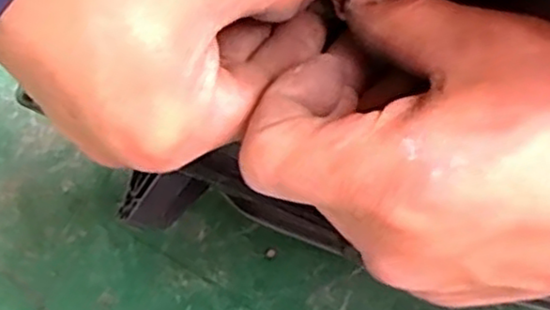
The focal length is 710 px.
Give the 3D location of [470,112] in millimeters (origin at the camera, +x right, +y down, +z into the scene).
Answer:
(47, -10, 173)

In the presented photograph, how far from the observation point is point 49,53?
0.182 metres

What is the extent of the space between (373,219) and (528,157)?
0.040 metres

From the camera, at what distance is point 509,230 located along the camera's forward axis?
0.172m

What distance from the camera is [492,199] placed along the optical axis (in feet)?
0.555

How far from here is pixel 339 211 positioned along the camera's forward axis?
0.186m

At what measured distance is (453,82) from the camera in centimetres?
18.4

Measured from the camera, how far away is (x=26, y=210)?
0.472 m

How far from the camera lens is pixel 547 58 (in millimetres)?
181

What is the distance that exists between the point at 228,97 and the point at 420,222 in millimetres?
68

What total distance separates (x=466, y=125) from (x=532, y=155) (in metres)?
0.016

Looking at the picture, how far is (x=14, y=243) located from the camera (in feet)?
1.515

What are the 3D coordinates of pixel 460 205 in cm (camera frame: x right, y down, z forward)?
(4.4, 1.2, 17.0)

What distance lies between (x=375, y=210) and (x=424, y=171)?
16 millimetres

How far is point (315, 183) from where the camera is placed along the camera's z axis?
0.185 metres

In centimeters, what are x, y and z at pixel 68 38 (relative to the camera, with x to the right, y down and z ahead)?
(-5.2, -2.9, 17.8)
